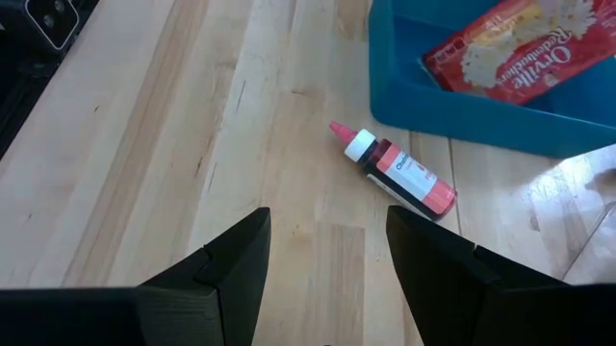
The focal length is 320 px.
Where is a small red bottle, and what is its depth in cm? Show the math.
Pixel: (424, 193)
Edges: (330, 123), (448, 211)
Size in the image = √((448 − 330)² + (211 − 123)²) = 147 px
Physical size ≈ 11.8 cm
Depth = focal length × physical size / size in the image = 320 × 11.8 / 147 = 25.7 cm
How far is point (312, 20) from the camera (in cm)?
34.7
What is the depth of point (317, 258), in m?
0.24
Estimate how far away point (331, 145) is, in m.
0.28
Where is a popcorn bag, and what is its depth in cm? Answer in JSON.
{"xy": [537, 39], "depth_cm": 29.3}
